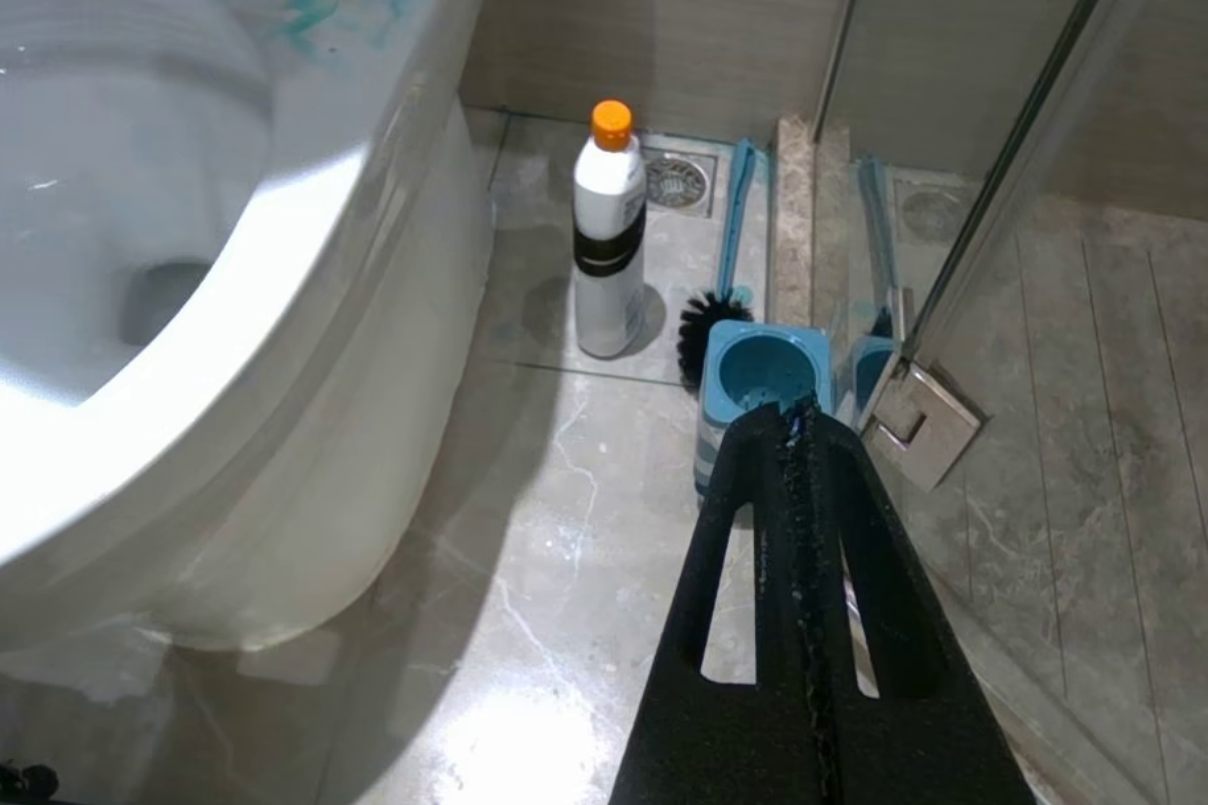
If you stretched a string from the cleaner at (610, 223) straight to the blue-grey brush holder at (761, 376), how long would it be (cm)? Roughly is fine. The direct distance between the cleaner at (610, 223) and the blue-grey brush holder at (761, 376) works out to 18 centimeters.
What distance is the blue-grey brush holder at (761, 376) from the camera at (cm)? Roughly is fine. The camera sees the blue-grey brush holder at (761, 376) at a depth of 73 centimeters.
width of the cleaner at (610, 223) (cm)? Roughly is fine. Measured across, the cleaner at (610, 223) comes to 6 centimeters.
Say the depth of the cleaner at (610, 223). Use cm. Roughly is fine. Looking through the camera, the cleaner at (610, 223) is about 72 centimeters away.
